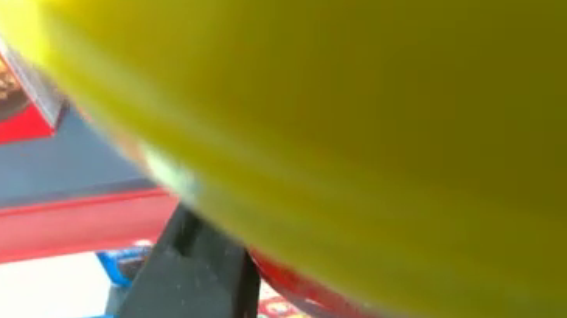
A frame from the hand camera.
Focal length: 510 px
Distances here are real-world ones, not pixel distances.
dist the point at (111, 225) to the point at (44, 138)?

4 inches

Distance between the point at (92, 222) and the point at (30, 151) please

3 inches

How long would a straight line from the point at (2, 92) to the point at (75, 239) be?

4 inches

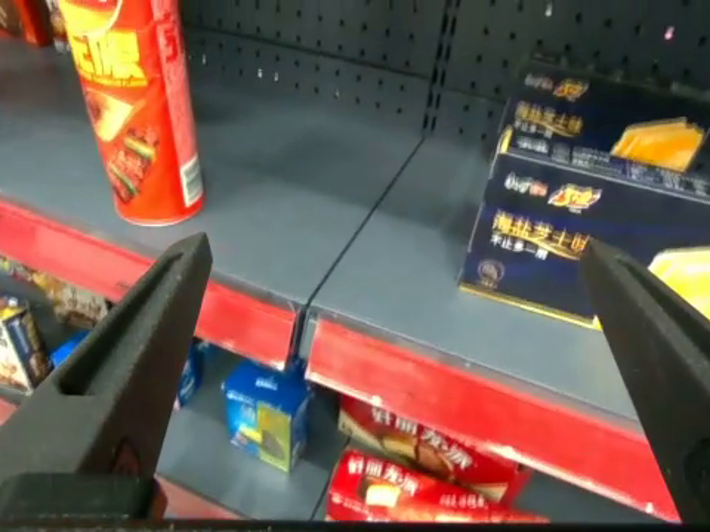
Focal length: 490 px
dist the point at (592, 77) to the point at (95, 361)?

18 inches

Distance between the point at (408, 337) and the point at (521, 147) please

5 inches

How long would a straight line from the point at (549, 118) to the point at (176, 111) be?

13 inches

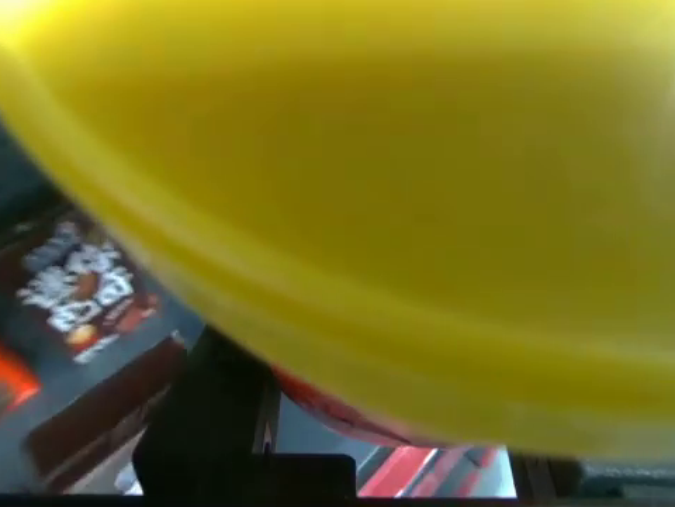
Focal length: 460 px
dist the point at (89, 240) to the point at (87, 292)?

2 inches

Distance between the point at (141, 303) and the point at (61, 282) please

3 inches

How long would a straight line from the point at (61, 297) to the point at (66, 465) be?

7 inches

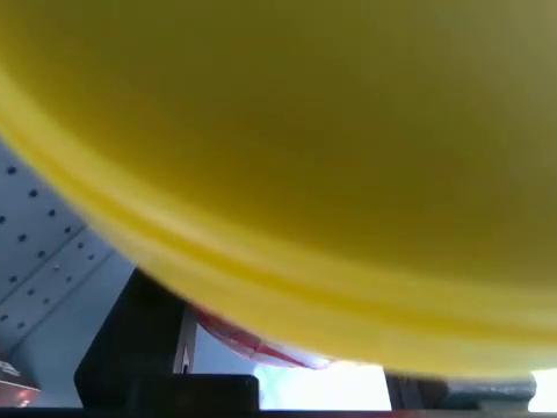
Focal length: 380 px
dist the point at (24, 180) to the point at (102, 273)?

5 inches

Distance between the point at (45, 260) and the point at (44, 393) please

4 inches

